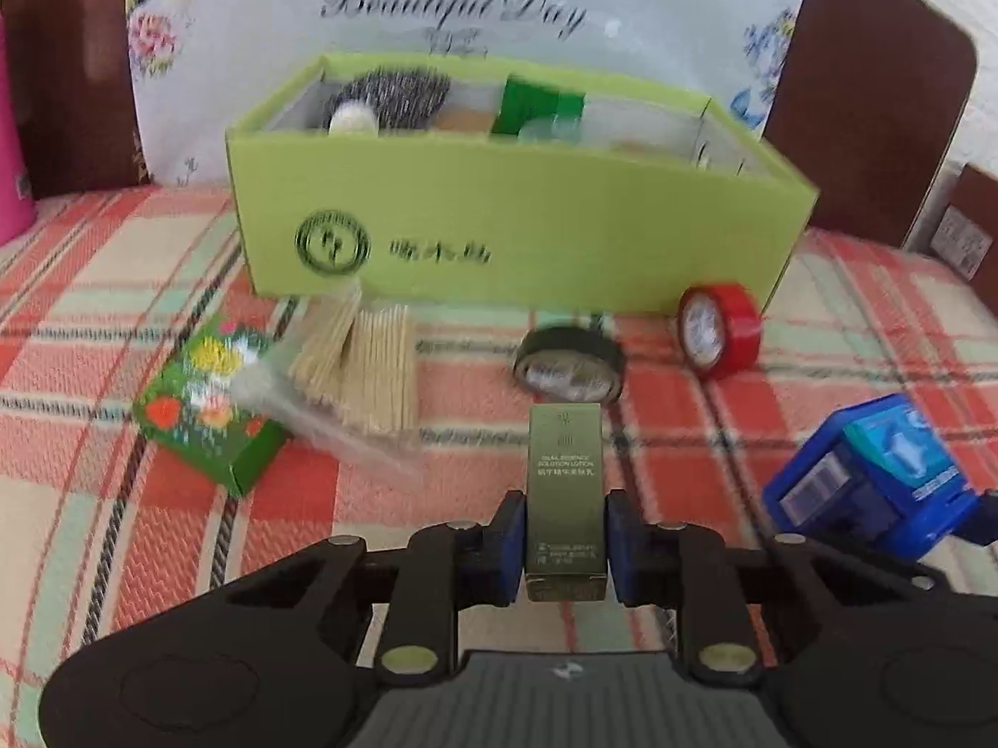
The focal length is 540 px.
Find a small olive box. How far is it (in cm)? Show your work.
Pixel: (564, 484)
Opposite edges: (527, 502), (603, 502)
Span in the image = 603 - 527 = 76 px
Actual span ≈ 1.9 cm
Distance = focal length * actual span / span in the image = 540 * 1.9 / 76 = 13.5 cm
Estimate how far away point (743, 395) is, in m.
0.26
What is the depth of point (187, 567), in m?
0.14
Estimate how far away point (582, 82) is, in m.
0.33
